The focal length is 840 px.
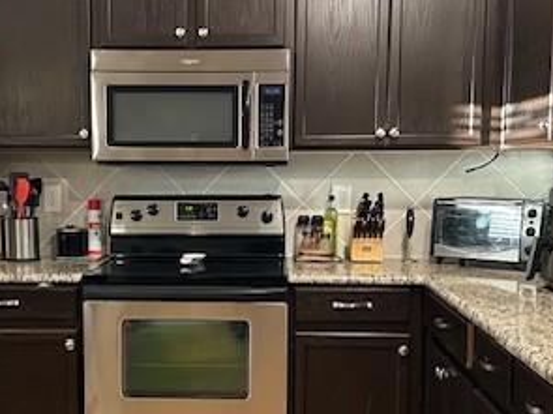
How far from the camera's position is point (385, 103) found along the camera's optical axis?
346 cm

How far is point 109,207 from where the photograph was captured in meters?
3.73

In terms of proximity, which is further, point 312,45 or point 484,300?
point 312,45

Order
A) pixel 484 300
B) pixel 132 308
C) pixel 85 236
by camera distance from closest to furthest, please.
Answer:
pixel 484 300
pixel 132 308
pixel 85 236

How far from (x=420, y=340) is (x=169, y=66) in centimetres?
144

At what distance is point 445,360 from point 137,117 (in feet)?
5.03

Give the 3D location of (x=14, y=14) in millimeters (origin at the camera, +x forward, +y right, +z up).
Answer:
(3405, -1067, 782)

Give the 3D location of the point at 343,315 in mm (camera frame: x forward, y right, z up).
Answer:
(3131, 250, -408)

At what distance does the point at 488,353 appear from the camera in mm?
2274

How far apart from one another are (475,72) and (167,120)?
1.24 meters

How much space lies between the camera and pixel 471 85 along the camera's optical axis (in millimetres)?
3449

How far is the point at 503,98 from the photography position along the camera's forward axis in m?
3.38

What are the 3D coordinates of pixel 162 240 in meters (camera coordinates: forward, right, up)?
(3.60, -0.50, -0.15)

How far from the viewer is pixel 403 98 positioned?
3460 millimetres

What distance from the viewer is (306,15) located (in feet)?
11.3

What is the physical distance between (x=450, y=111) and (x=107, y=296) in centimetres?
155

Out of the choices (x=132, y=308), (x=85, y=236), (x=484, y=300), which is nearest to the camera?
(x=484, y=300)

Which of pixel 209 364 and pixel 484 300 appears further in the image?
pixel 209 364

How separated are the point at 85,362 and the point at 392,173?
1.58 meters

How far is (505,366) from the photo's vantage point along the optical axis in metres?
2.11

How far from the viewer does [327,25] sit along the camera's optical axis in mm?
3442

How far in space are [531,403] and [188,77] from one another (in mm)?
1980
